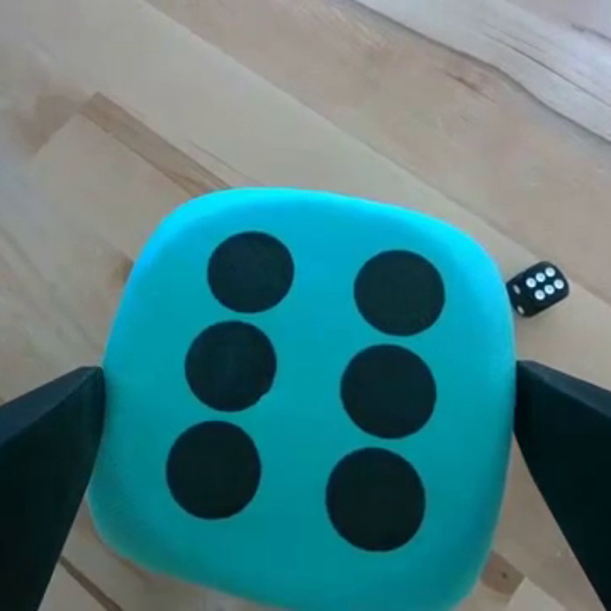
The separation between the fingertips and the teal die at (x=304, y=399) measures 10 mm.
